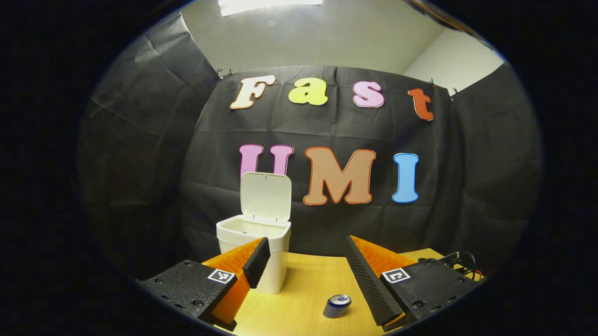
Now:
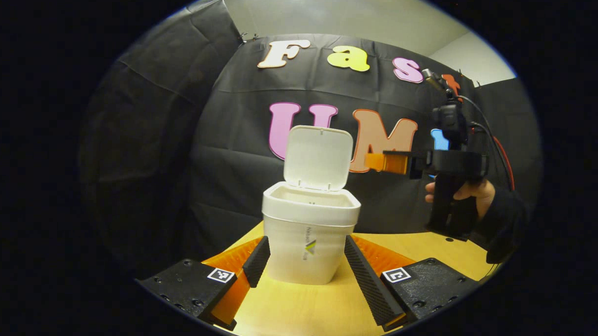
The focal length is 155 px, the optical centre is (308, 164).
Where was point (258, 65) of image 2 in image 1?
[230, 105]
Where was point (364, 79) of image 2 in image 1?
[322, 113]
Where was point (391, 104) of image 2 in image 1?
[347, 136]
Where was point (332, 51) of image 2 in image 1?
[294, 86]
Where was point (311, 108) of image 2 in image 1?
[272, 149]
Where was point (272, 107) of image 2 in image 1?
[241, 149]
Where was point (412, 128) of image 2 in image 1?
[370, 158]
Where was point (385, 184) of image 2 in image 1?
[348, 212]
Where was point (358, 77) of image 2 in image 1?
[316, 112]
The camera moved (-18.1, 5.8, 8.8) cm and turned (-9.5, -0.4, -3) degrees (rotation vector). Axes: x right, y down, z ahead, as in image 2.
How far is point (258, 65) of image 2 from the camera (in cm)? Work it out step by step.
In image 1: (230, 105)
Lens distortion: too large to triangulate
Depth ≈ 66.4 cm
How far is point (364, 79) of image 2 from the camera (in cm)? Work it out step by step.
In image 1: (322, 113)
Lens distortion: too large to triangulate
Depth ≈ 61.3 cm
